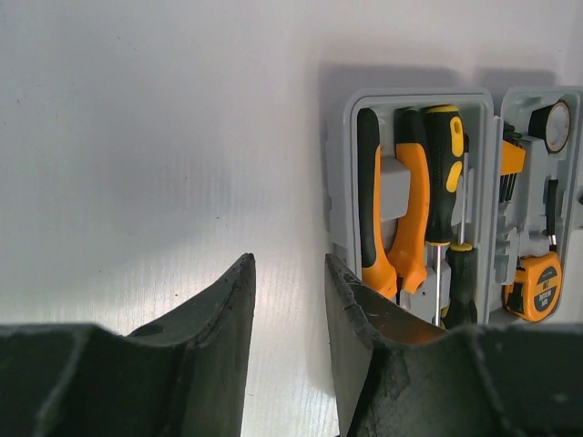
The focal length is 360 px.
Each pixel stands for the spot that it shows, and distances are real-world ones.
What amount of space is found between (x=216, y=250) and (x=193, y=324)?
92mm

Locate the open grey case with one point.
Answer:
(414, 94)

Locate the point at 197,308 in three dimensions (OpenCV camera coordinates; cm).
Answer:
(-2.4, 2.2, 8.9)

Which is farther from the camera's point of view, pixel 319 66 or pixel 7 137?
pixel 319 66

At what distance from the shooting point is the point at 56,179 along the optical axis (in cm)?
13.0

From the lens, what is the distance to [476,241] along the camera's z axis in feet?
0.791

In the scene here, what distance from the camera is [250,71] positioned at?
16.1 centimetres

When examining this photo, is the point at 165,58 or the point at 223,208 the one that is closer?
the point at 165,58

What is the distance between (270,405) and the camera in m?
0.202

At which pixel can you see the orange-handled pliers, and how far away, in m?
(414, 210), 0.207 m

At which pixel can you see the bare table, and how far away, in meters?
(138, 137), 0.142 meters

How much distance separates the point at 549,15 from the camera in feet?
0.904

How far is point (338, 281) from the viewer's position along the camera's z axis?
109mm

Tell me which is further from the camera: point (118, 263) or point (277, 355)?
point (277, 355)

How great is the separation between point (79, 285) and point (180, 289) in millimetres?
41

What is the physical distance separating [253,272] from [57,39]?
0.354ft

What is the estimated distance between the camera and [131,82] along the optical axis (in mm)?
137

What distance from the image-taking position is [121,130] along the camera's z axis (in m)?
0.139

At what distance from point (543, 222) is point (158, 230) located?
32.1cm

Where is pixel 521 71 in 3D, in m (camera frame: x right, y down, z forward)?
(0.175, -0.114, 0.270)

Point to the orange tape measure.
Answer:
[536, 288]
